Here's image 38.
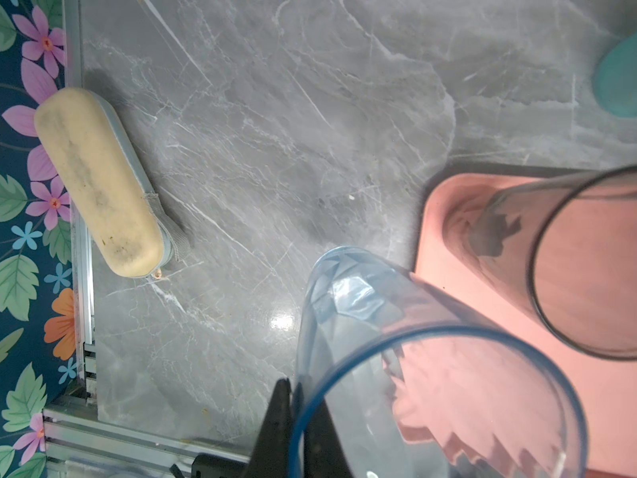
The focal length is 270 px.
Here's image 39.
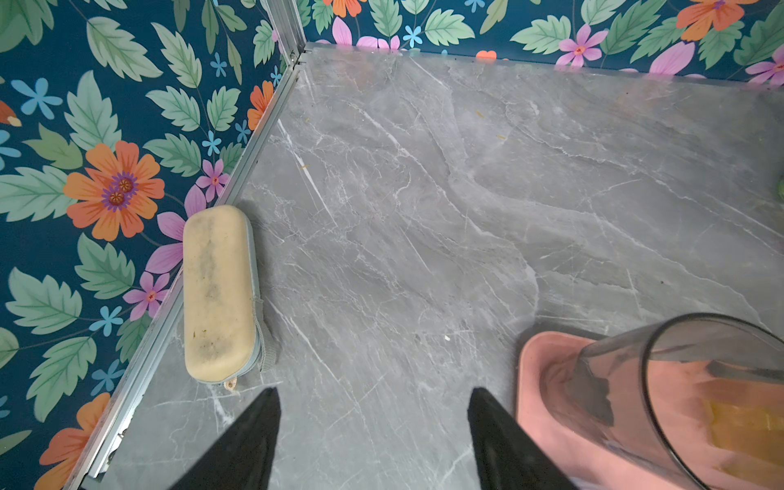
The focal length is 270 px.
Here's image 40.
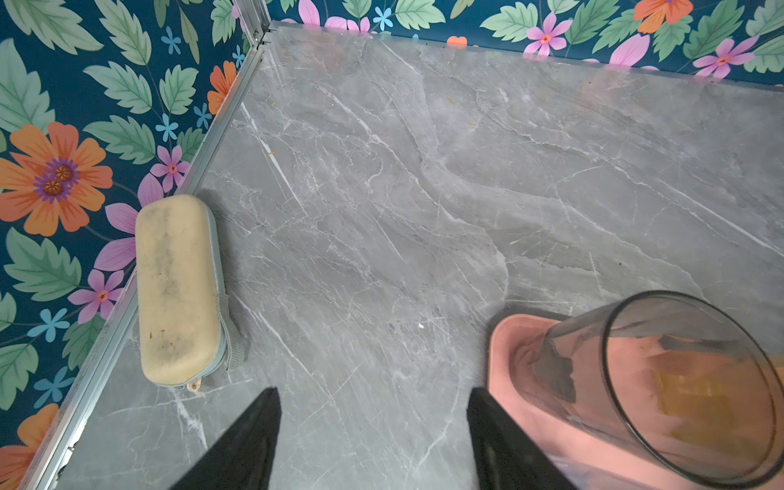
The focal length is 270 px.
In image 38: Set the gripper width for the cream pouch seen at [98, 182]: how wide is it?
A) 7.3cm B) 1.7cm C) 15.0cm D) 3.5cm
A

